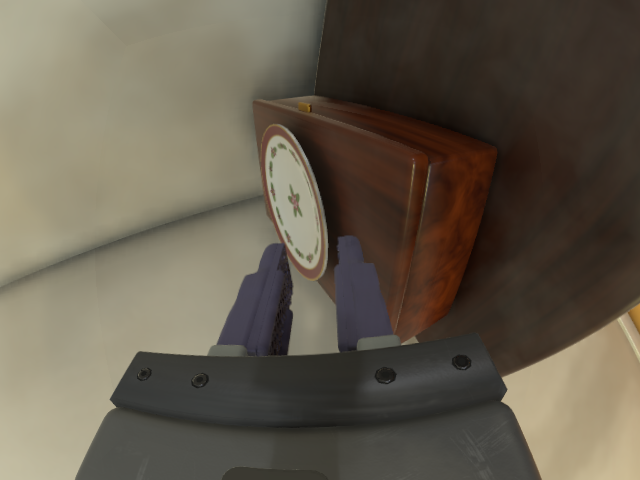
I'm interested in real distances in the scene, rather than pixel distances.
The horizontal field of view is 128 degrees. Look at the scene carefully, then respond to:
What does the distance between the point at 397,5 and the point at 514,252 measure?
0.211 m

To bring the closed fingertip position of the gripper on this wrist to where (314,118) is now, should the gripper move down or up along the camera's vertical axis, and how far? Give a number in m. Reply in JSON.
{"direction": "up", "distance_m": 0.099}

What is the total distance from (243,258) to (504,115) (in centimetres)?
35.4

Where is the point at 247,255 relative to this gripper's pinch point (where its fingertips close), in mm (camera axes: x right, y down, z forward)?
(-100, 10, 246)

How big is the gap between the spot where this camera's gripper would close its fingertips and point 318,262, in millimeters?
77

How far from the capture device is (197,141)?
0.338 meters

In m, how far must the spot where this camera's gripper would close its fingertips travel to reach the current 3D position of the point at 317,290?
0.234

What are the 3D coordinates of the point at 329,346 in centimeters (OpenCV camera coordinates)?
(1.2, 13.0, 33.5)

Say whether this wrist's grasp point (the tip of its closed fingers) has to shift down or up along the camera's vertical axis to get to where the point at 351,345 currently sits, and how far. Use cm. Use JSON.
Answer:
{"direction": "down", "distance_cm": 1.8}

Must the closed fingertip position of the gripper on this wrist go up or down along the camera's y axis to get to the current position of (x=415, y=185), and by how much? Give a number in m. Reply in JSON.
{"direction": "up", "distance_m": 0.038}

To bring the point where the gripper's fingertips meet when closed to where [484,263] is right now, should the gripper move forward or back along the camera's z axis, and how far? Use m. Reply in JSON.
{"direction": "forward", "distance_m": 0.039}

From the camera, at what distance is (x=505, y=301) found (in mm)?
180

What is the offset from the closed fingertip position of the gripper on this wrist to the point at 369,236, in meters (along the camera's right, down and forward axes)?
(0.033, -0.014, 0.019)

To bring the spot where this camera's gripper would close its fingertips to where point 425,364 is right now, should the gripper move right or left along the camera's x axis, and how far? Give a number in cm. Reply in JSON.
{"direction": "right", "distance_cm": 2.6}

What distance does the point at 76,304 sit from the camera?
305 mm

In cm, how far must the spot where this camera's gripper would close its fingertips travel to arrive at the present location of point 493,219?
12.8

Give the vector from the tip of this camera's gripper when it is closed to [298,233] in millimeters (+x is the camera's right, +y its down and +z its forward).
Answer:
(-18, -18, 121)

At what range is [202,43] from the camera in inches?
9.55

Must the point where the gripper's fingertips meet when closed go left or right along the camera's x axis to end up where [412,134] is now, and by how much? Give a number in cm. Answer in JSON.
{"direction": "right", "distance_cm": 6.1}

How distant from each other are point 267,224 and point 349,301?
1.166ft
